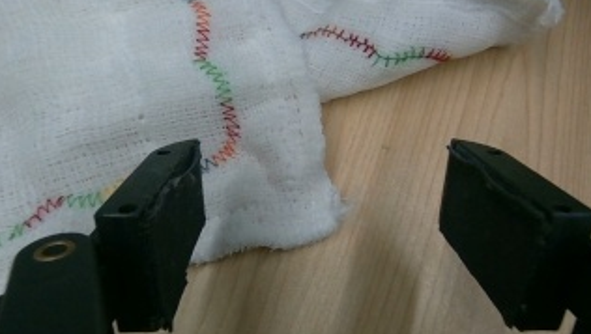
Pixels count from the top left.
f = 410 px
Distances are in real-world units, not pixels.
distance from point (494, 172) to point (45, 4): 137 millimetres.
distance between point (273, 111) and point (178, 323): 66 millimetres.
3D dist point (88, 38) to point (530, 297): 134 millimetres.
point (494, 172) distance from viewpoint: 81 millimetres.
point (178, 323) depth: 107 millimetres.
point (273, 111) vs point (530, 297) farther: Point (273, 111).
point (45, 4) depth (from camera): 127 millimetres.
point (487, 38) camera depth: 137 millimetres.
